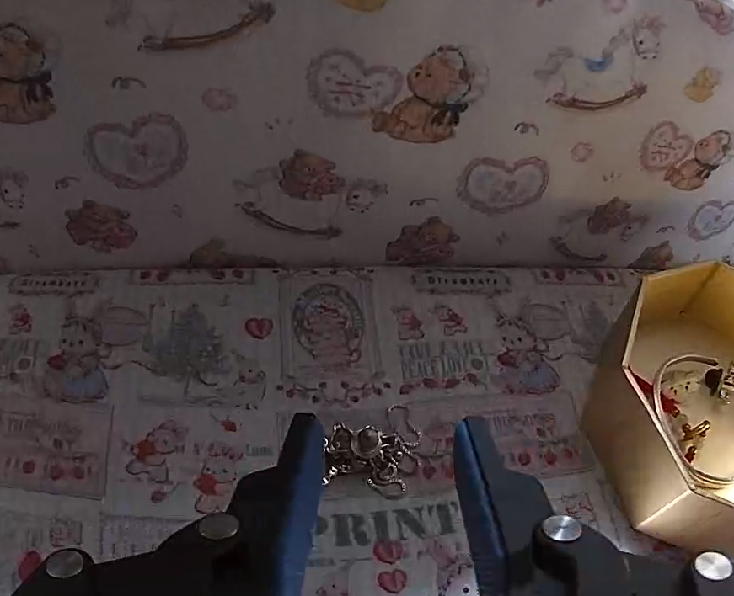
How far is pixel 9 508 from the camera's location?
132 millimetres

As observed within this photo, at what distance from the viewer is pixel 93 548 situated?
133mm

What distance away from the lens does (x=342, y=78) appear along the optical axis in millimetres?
144

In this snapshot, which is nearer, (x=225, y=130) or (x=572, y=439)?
(x=225, y=130)

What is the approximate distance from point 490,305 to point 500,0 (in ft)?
0.41

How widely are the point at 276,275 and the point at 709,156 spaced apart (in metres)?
0.20

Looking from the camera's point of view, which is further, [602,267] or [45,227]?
[602,267]

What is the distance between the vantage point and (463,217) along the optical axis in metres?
0.20

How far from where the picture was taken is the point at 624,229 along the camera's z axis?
22.0 centimetres

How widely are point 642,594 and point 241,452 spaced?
0.13 meters

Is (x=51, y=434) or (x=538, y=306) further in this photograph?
(x=538, y=306)

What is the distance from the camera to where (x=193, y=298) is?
0.643 ft

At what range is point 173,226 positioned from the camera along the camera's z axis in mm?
186

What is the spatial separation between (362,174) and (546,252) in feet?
0.33

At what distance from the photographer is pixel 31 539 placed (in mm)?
129

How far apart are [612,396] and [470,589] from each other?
8.3cm

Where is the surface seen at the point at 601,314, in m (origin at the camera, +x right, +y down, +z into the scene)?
(0.108, 0.008, 0.223)

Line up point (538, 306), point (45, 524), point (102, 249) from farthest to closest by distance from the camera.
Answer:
1. point (538, 306)
2. point (102, 249)
3. point (45, 524)

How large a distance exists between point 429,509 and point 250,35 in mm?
155

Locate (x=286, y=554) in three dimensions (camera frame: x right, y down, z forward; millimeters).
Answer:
(-13, 40, 74)

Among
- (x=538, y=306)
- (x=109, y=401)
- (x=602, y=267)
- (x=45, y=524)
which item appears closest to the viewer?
(x=45, y=524)

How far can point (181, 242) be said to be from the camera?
0.19 metres

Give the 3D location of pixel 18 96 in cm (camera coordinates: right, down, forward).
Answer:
(-11.0, -6.3, 12.6)
